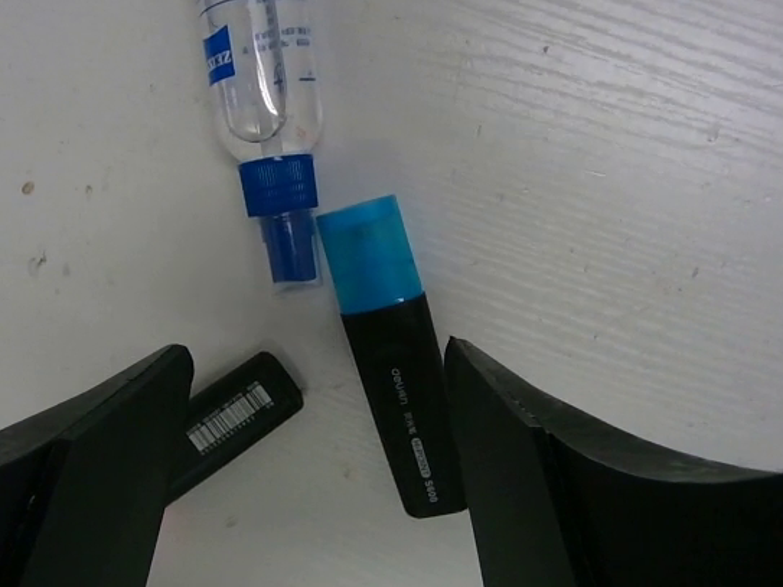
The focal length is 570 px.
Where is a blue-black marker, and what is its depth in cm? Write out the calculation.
Position in the image: (392, 349)
Endpoints: (354, 205), (443, 515)
Apparent size = √((443 - 354)² + (515 - 205)²) = 323 px
Actual size ≈ 10.4 cm
Depth = focal length × actual size / apparent size = 570 × 10.4 / 323 = 18.4 cm
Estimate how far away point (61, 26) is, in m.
0.194
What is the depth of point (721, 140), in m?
0.164
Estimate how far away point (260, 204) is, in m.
0.168
